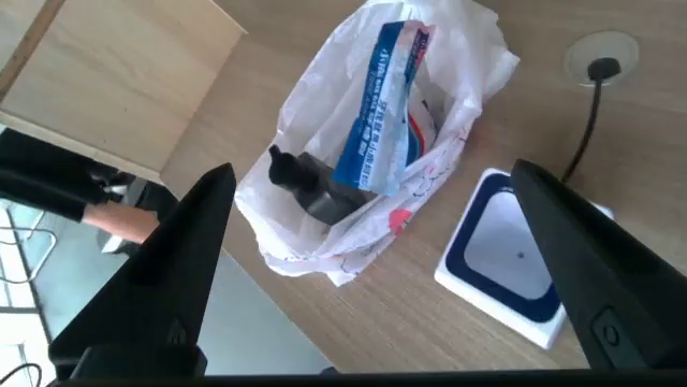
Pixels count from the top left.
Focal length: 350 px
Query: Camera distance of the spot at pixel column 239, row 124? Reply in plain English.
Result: From the viewpoint of this photo, the spot at pixel column 239, row 124 is 23.5 inches away.
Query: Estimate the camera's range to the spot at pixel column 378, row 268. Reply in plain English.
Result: Relative to the camera, the spot at pixel column 378, row 268 sits at a depth of 15.1 inches.
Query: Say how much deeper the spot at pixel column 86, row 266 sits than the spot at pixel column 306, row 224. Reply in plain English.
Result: The spot at pixel column 86, row 266 is more remote from the camera than the spot at pixel column 306, row 224 by 68.8 inches.
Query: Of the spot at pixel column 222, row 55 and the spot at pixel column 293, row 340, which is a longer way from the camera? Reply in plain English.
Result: Ranking the spot at pixel column 222, row 55 and the spot at pixel column 293, row 340 by depth, the farther comes out as the spot at pixel column 293, row 340.
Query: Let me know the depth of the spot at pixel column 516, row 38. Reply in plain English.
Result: The spot at pixel column 516, row 38 appears at a camera distance of 15.2 inches.
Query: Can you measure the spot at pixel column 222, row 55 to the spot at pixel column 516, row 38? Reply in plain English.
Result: The Euclidean distance from the spot at pixel column 222, row 55 to the spot at pixel column 516, row 38 measures 20.6 inches.
